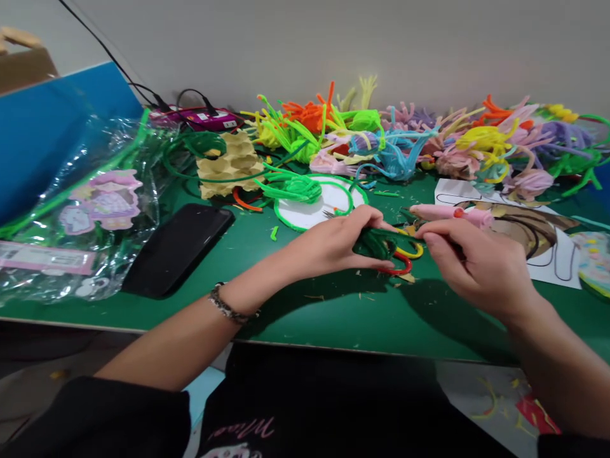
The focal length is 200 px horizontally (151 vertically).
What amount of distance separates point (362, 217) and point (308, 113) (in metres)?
0.323

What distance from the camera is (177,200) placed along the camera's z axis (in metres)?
0.361

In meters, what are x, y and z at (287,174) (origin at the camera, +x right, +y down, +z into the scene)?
(-0.026, -0.113, 0.322)

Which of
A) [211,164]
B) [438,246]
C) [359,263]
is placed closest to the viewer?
[438,246]

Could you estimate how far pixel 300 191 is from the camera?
292mm

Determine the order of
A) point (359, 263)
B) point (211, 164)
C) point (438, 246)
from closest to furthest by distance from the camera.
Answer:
point (438, 246), point (359, 263), point (211, 164)

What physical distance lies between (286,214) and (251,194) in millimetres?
86

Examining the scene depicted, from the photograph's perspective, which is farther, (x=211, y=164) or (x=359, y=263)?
(x=211, y=164)

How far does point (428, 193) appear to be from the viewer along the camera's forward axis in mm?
350

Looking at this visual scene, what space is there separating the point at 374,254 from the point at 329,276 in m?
0.093

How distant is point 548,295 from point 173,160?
2.169 feet

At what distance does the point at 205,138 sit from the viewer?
336 mm

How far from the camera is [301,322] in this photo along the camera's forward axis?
228 mm

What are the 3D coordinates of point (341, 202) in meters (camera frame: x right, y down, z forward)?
(0.061, -0.058, 0.327)

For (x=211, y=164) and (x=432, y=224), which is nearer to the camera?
(x=432, y=224)

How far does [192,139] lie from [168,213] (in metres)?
0.158

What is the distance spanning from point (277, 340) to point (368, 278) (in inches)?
5.38

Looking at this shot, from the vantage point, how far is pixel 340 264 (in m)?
0.188

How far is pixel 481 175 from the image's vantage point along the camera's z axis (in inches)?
13.00

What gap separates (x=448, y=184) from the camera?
0.336 metres

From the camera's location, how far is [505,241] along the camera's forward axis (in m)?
0.122

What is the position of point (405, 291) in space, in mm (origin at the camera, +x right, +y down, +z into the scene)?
(129, 106, 244)
